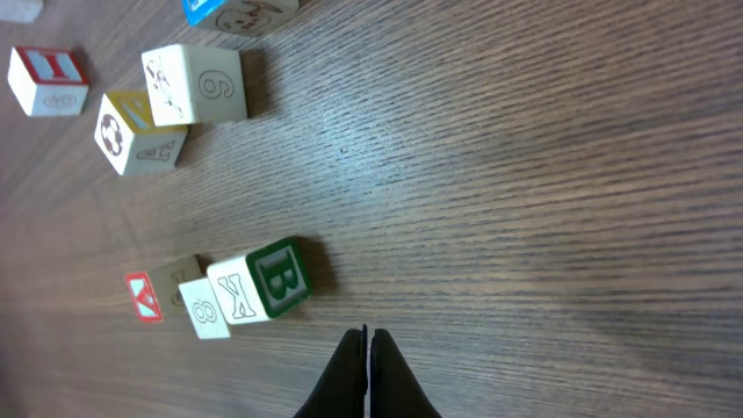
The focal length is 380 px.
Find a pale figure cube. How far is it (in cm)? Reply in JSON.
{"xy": [192, 73], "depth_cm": 14.7}
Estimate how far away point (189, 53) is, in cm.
14.5
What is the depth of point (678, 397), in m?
0.108
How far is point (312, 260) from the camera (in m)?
0.174
